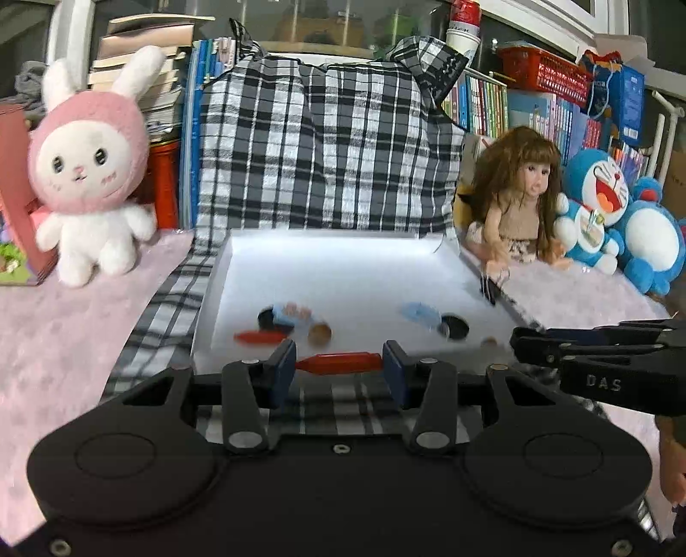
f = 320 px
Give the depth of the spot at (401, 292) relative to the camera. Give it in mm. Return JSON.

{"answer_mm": 366}

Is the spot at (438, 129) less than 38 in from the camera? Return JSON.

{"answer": true}

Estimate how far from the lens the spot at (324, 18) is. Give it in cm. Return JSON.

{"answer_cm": 58.4}

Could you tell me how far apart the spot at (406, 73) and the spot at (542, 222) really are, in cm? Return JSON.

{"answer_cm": 34.1}

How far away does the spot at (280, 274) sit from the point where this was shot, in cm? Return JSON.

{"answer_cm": 37.1}

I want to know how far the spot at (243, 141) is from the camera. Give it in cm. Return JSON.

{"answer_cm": 38.8}

